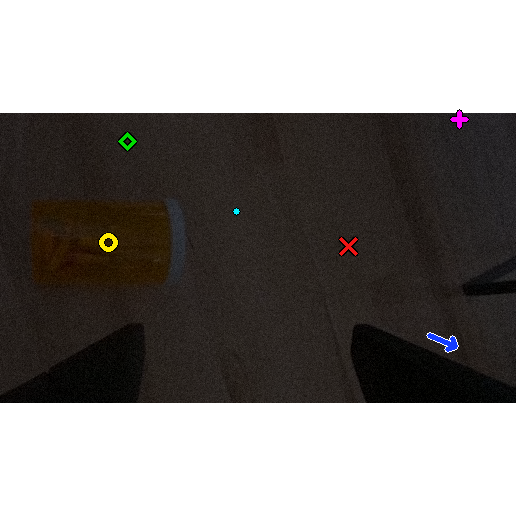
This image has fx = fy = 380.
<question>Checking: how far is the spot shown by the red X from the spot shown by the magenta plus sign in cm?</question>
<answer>21.3 centimeters</answer>
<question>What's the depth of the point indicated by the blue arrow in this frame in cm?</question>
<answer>34.6 centimeters</answer>
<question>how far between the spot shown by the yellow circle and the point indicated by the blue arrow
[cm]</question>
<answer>30.7 centimeters</answer>
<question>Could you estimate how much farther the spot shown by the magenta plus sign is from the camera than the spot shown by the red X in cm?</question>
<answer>10.9 centimeters</answer>
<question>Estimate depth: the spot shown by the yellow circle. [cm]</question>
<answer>17.4 centimeters</answer>
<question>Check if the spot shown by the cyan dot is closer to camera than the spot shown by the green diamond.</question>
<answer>no</answer>
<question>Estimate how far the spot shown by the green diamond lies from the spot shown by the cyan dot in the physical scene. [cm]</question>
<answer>7.8 centimeters</answer>
